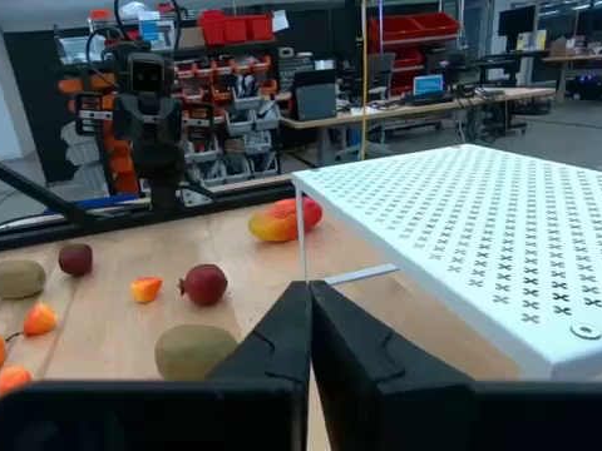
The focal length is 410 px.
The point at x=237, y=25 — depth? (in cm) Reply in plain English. The depth is 220.8 centimeters.
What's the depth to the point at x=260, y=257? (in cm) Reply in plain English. Depth: 56.5 centimeters.
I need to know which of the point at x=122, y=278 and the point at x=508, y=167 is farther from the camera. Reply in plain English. The point at x=122, y=278 lies farther out.
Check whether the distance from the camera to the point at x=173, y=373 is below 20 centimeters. No
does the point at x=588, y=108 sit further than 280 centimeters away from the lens Yes
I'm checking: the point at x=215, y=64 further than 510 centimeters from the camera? No
